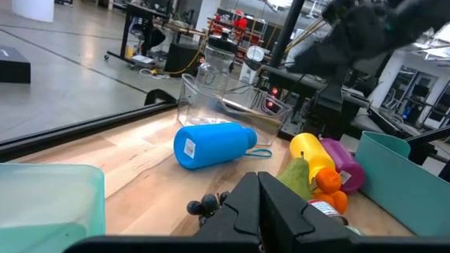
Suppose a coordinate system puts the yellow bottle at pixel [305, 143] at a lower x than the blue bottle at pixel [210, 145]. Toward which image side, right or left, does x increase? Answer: left
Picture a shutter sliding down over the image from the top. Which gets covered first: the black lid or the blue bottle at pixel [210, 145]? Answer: the black lid
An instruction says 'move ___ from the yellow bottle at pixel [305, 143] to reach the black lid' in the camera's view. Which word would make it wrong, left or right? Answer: right
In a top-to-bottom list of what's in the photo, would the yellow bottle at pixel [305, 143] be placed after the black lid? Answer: yes
